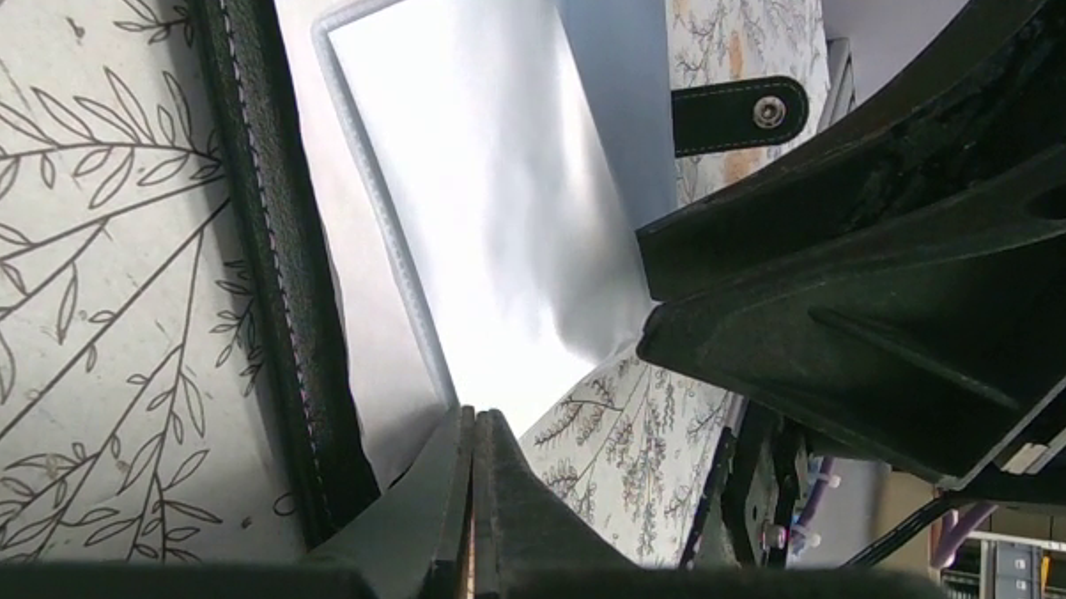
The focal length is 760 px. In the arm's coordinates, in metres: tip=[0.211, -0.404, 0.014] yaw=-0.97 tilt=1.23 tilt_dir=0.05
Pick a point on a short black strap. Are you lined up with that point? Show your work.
Short black strap: pixel (739, 114)
Where the gripper would land if lowered straight down: (443, 419)
Error right in the picture ≈ 0.107 m
Error up in the picture ≈ 0.088 m
Picture right, in the arm's axes = (cos(yaw), sin(yaw)) = (cos(-0.97), sin(-0.97)) = (0.565, -0.825)
Picture up, in the arm's axes = (-sin(yaw), cos(yaw)) = (0.825, 0.565)
Move = error right × picture right + error up × picture up = 0.107 × (0.565, -0.825) + 0.088 × (0.825, 0.565) = (0.133, -0.039) m
Target = tip + move = (0.211, -0.404) + (0.133, -0.039) = (0.344, -0.443) m
Distance to move = √(0.133² + (-0.039)²) = 0.139 m
Lined up (within 0.02 m)? 0.139 ≥ 0.02, so no
